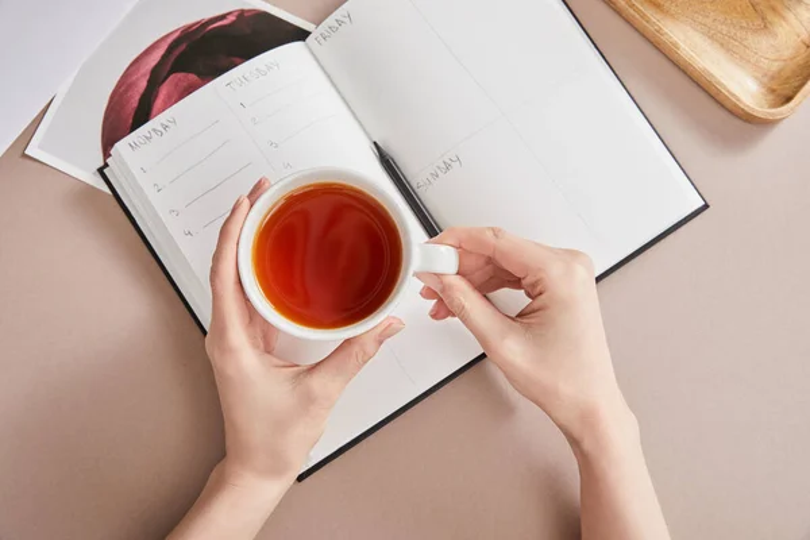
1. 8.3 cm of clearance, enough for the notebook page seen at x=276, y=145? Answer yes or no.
No.
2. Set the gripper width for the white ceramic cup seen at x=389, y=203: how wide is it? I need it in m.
About 0.082 m.
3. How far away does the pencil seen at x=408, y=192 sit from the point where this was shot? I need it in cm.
About 53.2 cm.
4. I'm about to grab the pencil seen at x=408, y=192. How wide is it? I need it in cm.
About 0.8 cm.
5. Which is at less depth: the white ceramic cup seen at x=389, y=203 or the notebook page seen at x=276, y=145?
The white ceramic cup.
